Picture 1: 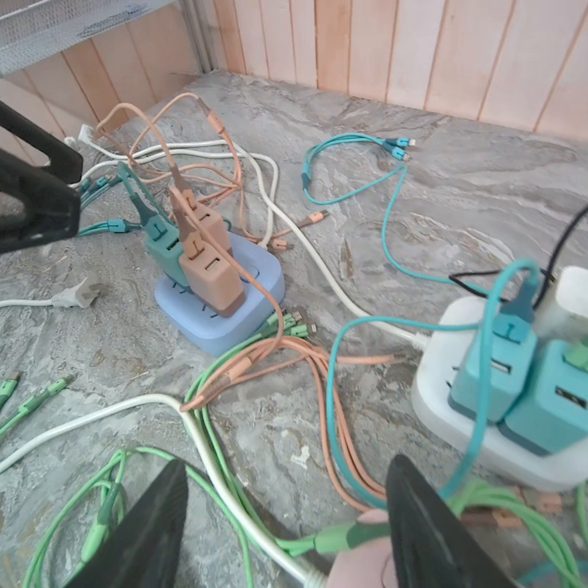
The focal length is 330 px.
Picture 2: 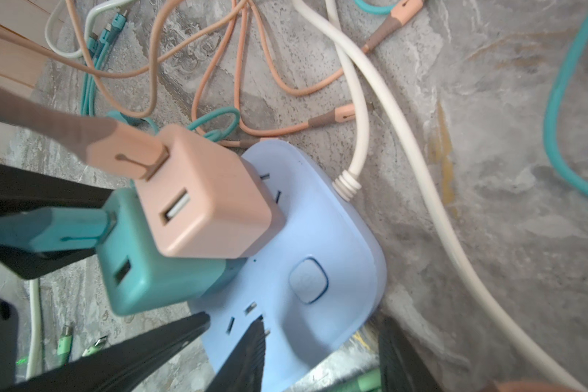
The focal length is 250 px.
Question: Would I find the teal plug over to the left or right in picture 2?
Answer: left

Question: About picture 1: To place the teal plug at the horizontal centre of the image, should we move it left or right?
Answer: left

